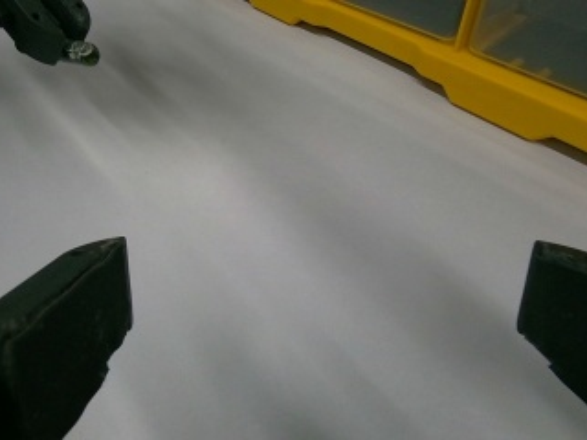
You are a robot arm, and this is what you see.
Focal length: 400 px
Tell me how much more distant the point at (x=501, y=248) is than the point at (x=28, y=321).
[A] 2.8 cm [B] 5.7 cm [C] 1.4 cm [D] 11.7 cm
[D]
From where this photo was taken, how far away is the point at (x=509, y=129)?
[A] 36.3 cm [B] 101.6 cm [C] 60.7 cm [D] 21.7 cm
[D]
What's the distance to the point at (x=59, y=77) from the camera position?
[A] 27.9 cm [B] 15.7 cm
[A]
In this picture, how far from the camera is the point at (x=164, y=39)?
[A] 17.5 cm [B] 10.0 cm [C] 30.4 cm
[C]
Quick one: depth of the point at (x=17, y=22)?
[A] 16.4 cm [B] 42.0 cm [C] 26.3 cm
[A]
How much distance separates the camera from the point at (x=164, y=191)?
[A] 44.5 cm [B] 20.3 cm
[B]
